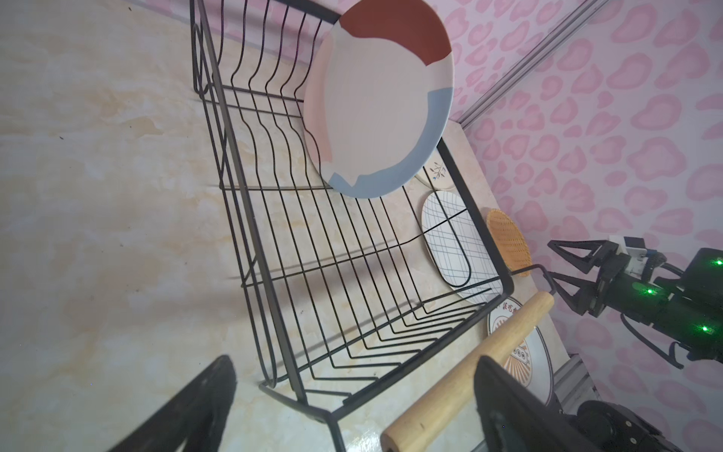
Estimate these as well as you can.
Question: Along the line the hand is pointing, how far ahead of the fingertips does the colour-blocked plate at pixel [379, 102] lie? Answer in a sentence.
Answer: In the pointing direction, the distance still to close between the jaws and the colour-blocked plate at pixel [379, 102] is 33.2 cm.

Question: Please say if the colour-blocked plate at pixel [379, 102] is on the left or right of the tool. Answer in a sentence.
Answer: To reach the colour-blocked plate at pixel [379, 102], the hand has to go right.

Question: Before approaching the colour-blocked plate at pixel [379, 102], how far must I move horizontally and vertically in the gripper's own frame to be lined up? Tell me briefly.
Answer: It's 4.5 cm to the right and 7.4 cm up.

